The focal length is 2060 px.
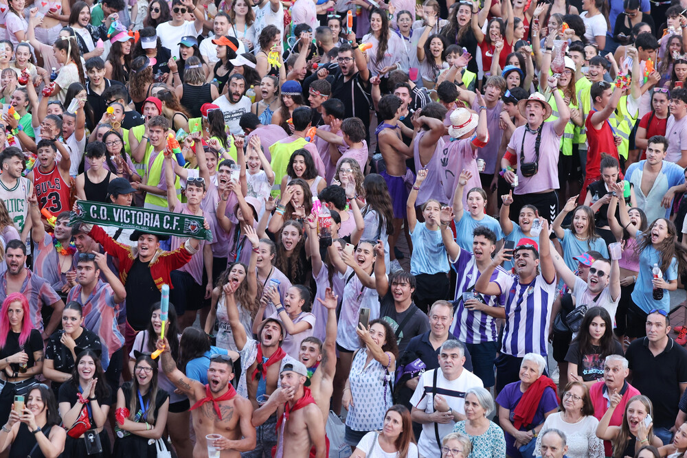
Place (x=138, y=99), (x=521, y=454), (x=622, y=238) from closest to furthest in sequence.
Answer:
(x=521, y=454) → (x=622, y=238) → (x=138, y=99)

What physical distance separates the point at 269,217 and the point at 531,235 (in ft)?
8.54

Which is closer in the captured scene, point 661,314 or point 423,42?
point 661,314

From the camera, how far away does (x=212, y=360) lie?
51.1 ft

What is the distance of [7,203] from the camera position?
19297mm

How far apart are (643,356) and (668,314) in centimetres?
214

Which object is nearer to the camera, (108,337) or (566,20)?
(108,337)

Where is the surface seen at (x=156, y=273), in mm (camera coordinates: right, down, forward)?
(-1632, 389, 17953)

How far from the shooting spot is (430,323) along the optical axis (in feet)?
54.1

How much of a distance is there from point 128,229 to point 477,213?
3.53 metres

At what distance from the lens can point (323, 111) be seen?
70.1 ft

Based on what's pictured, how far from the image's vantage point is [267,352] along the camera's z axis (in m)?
16.4

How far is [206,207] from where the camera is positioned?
19.4 metres

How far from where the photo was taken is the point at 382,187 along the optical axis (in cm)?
1912

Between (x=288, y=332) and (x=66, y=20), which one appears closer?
(x=288, y=332)

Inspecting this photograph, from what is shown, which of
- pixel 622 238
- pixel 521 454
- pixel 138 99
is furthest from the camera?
pixel 138 99

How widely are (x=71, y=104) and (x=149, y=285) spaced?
13.0 feet

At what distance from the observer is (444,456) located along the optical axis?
14.3 m

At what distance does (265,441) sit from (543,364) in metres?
2.37

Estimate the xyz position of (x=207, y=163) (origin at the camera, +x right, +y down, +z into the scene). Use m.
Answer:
(-1.32, -0.64, 19.98)

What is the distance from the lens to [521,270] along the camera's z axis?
55.4 ft

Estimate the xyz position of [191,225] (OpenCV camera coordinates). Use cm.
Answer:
(-121, -3, 1642)

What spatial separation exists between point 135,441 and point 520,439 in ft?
9.75
